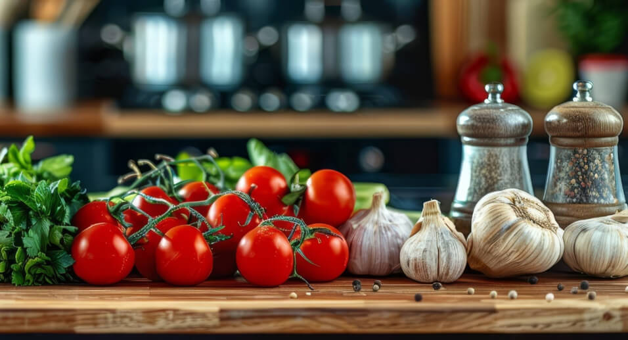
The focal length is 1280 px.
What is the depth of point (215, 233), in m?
0.932
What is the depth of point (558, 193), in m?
0.981
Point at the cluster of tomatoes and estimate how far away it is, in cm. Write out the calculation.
Location: (229, 221)
Opposite edges: (73, 245), (349, 216)
Size in pixels = √((349 - 73)² + (245 - 216)²) = 278 px
Physical size ≈ 20.0 cm
Distance = focal length · physical size / size in pixels = 1280 · 20.0 / 278 = 92.1 cm
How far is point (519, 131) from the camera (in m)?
0.973
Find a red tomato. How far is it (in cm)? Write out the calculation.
Location: (102, 254)
Opposite edges: (83, 231), (121, 279)
Size in pixels = √((121 - 83)² + (279 - 231)²) = 61 px
Physical size ≈ 4.3 cm
Distance = focal length · physical size / size in pixels = 1280 · 4.3 / 61 = 90.2 cm
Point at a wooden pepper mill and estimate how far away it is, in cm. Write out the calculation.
Location: (490, 153)
Opposite edges: (465, 235), (503, 86)
Size in pixels = √((503 - 465)² + (235 - 86)²) = 154 px
Physical size ≈ 11.8 cm
Distance = focal length · physical size / size in pixels = 1280 · 11.8 / 154 = 98.1 cm
